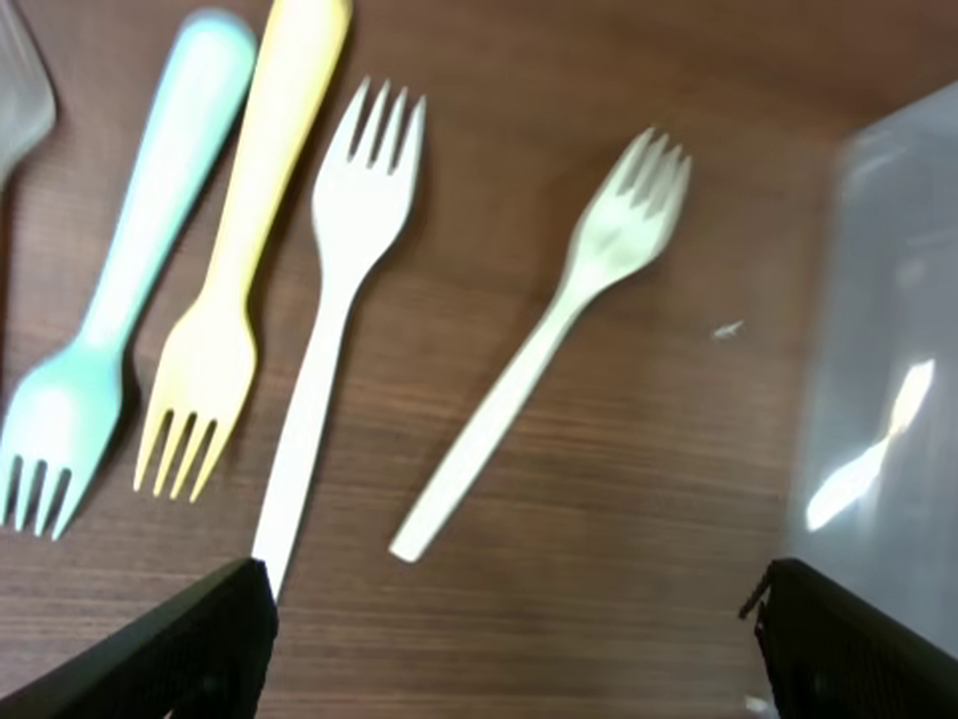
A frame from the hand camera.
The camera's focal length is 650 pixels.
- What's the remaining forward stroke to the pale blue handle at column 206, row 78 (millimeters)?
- ~131 millimeters
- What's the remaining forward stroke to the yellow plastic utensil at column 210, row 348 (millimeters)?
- ~98 millimeters
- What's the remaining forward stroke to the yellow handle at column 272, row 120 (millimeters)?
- ~130 millimeters
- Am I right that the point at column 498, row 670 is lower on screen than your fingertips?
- yes
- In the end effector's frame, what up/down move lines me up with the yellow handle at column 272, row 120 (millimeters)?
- 52 millimeters up
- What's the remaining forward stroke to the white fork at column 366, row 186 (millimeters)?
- ~121 millimeters
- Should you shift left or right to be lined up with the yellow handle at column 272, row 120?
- left
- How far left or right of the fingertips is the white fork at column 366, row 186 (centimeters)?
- 4.5 centimeters to the left
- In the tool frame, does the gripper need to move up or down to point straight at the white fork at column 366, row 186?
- up
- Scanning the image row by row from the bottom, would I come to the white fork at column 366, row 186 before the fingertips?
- no
